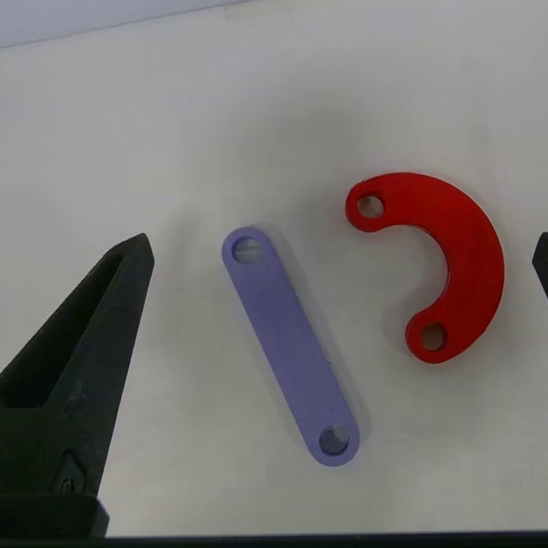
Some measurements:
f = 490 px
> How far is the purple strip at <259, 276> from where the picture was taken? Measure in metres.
0.173 metres.
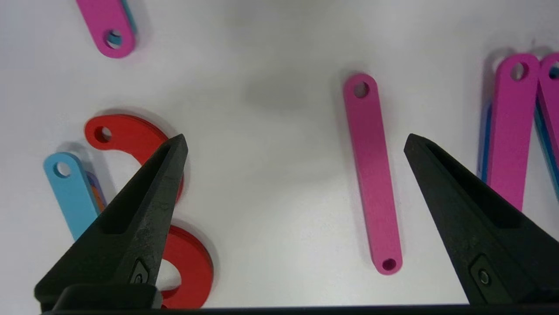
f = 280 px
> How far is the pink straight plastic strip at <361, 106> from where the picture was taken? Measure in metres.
0.156 metres.
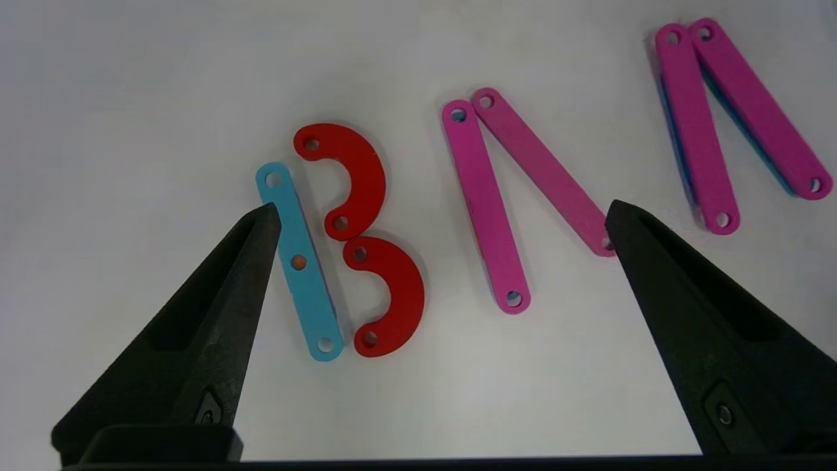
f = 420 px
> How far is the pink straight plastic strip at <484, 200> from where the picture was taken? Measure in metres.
0.252 metres.
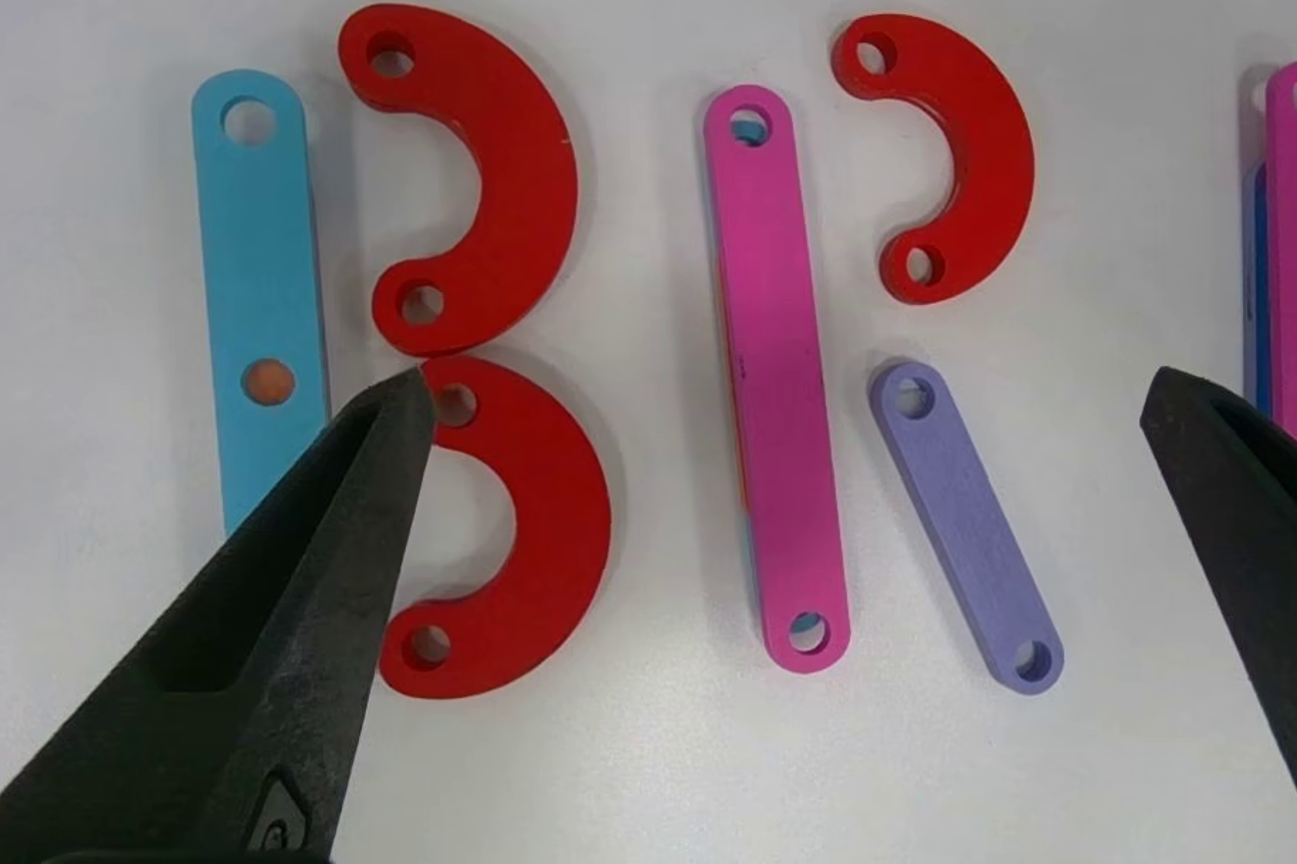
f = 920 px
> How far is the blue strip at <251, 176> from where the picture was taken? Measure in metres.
0.177 metres.
